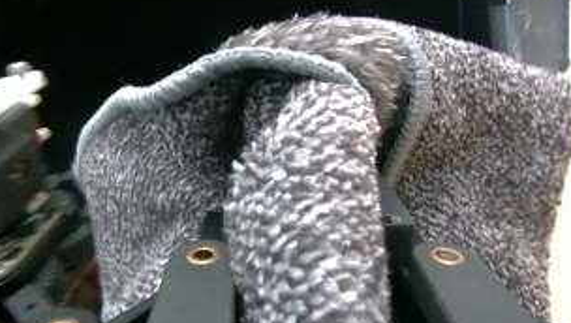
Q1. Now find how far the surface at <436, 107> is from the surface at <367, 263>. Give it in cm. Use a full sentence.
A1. The 3D distance between the surface at <367, 263> and the surface at <436, 107> comes to 5.4 cm.

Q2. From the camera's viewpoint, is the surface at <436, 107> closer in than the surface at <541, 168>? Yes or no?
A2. Yes

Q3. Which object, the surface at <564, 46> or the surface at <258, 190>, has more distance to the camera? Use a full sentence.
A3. Between the surface at <564, 46> and the surface at <258, 190>, the one lying at greater depth is the surface at <564, 46>.

